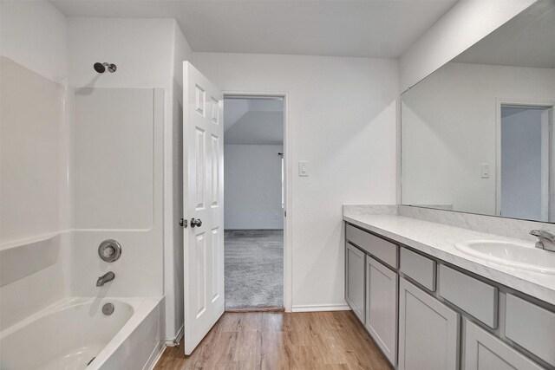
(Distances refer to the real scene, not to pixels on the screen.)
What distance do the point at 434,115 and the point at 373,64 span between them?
2.57ft

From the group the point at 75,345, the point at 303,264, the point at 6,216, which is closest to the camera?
the point at 6,216

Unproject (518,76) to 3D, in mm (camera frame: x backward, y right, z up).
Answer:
(-1303, 1252, 564)

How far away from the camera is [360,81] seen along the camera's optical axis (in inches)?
90.5

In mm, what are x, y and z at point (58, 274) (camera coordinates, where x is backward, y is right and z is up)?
(-1665, -1456, -594)

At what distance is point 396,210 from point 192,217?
178 centimetres

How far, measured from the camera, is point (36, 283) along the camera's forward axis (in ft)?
4.99

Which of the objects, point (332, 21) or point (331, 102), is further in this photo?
point (331, 102)

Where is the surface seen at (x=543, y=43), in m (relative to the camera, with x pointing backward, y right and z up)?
(-1.17, 1.24, 0.66)

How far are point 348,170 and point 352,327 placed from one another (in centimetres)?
131

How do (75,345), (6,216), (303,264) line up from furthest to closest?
1. (303,264)
2. (75,345)
3. (6,216)

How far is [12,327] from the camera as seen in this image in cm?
135

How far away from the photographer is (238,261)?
3.82 m

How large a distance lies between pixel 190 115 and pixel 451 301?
1743 mm

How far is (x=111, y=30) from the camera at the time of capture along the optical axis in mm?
1775

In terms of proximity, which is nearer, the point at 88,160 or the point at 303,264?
the point at 88,160

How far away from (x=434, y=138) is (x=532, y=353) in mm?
1495

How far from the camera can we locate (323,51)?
2.19 metres

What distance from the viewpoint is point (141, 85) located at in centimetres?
178

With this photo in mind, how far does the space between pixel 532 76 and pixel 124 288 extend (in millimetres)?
2688

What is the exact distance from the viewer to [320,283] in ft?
7.46

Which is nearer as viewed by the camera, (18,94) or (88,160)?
(18,94)

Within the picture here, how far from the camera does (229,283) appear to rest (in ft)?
9.45
